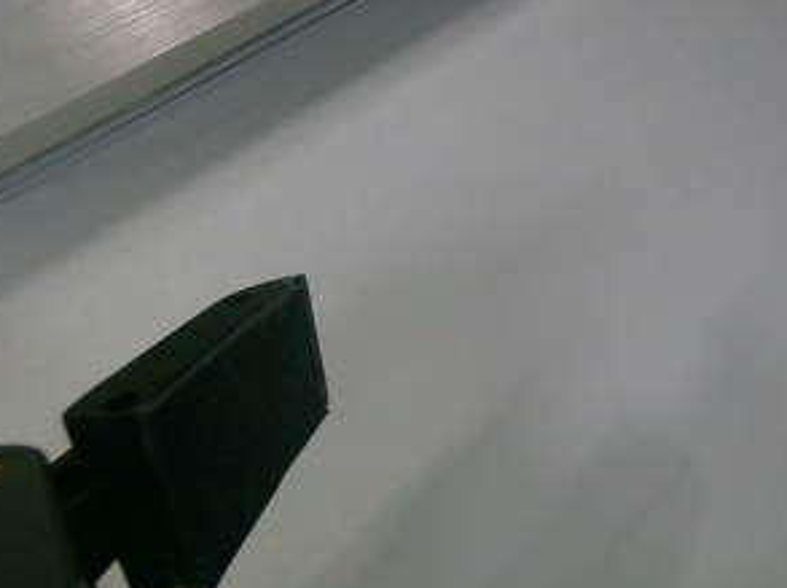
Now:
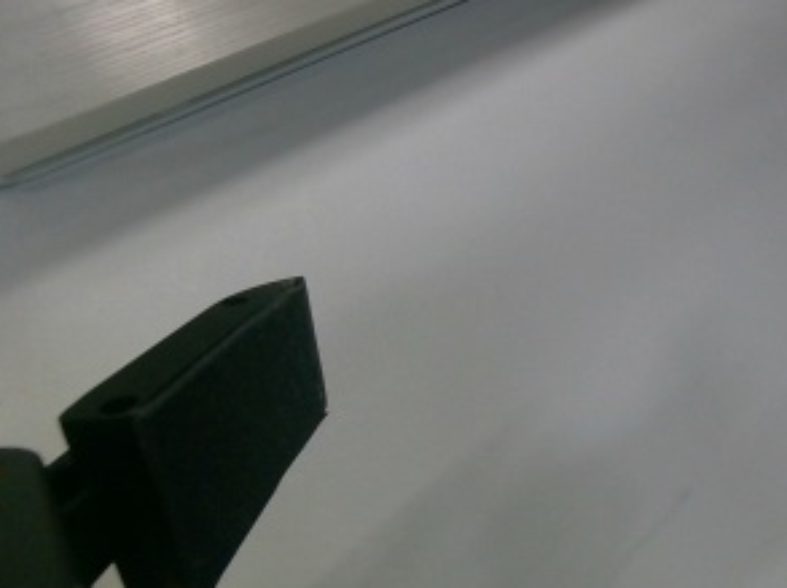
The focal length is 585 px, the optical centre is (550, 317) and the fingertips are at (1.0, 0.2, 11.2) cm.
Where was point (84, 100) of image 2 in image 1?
[46, 102]
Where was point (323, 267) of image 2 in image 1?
[309, 255]
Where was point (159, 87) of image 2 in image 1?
[122, 80]
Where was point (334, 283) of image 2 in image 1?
[319, 270]
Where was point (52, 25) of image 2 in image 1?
[10, 26]
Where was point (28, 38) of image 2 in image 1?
out of view
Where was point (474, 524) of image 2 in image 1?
[474, 507]
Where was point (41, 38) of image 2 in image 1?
[0, 41]
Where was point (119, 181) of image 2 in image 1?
[93, 182]
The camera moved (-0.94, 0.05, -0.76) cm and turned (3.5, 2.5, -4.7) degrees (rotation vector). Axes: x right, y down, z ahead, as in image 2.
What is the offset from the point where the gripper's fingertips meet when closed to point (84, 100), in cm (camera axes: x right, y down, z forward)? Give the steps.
Match in image 1: (46, 102)
Lens distortion: small
Without the rotation = (46, 102) rotated by (-3.5, -2.5, 4.7) degrees = (31, 92)
Parallax in x = 31 - 84 = -53 px
Pixels from centre = 31 - 550 = -519 px
Depth = (focal length * move right - pixels from centre * move ahead) / parallax = (585 * (-0.94) - (-519) * (-0.76)) / (-53) = (-549.9 - 394.44) / (-53) = -944.34 / (-53) = 17.8 cm
Right of the camera: about -14.4 cm
Down from the camera: about -6.7 cm
Offset = (right, down, depth) - fingertips = (-14.4, -6.7, 17.8) - (1.0, 0.2, 11.2) = (-15.4, -6.9, 6.6) cm
If I closed now, would that point be between the fingertips? no
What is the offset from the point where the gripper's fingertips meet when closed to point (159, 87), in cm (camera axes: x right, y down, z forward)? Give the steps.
Match in image 1: (122, 80)
Lens distortion: small
Without the rotation = (122, 80) rotated by (-3.5, -2.5, 4.7) degrees = (113, 78)
Parallax in x = 113 - 159 = -46 px
Pixels from centre = 113 - 550 = -437 px
Depth = (focal length * move right - pixels from centre * move ahead) / parallax = (585 * (-0.94) - (-437) * (-0.76)) / (-46) = (-549.9 - 332.12) / (-46) = -882.02 / (-46) = 19.2 cm
Right of the camera: about -13.0 cm
Down from the camera: about -7.7 cm
Offset = (right, down, depth) - fingertips = (-13.0, -7.7, 19.2) - (1.0, 0.2, 11.2) = (-14.0, -7.9, 8.0) cm
If I closed now, would that point be between the fingertips? no
